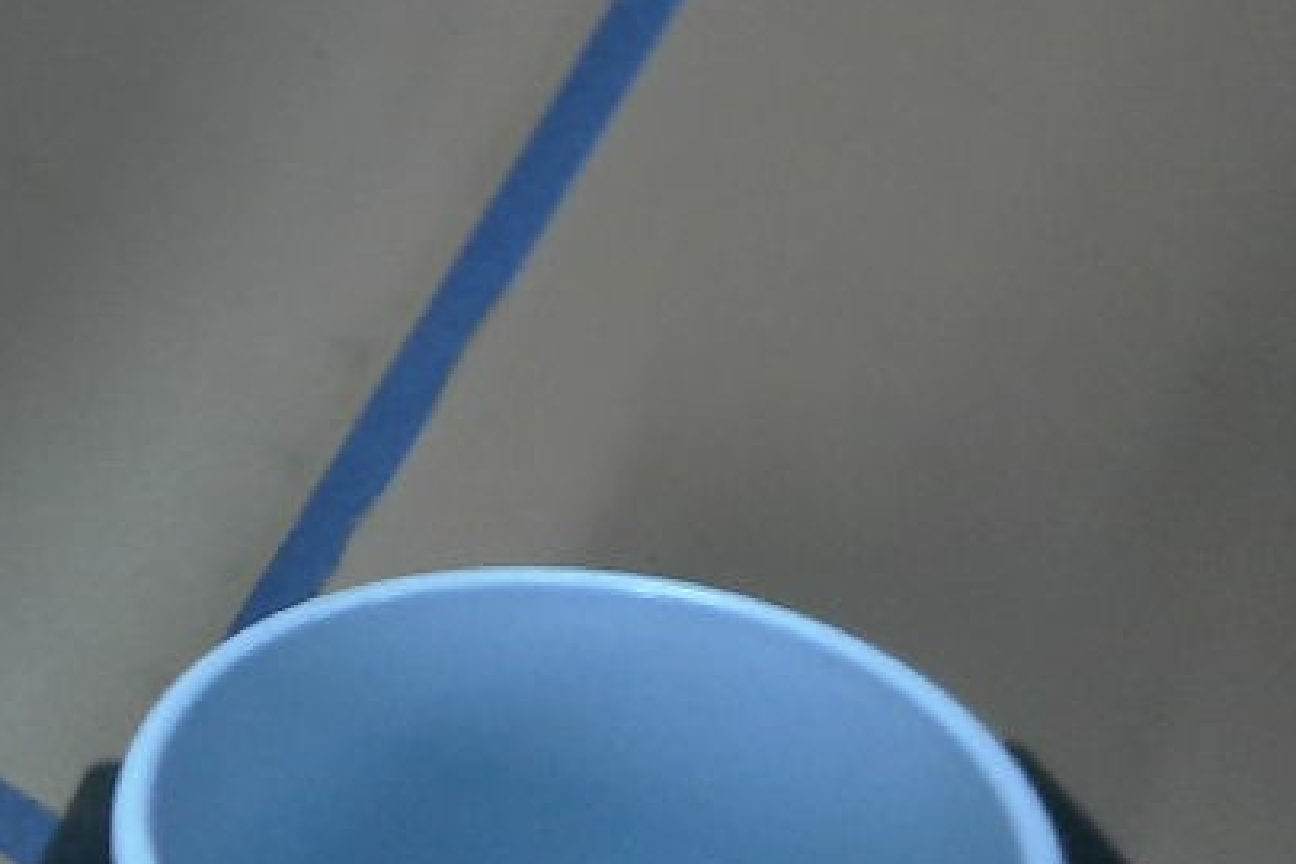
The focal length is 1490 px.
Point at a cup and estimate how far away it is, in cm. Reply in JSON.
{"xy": [587, 843], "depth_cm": 16.2}
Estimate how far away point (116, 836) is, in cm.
12.5
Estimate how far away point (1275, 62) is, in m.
0.251
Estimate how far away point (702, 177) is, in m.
0.247
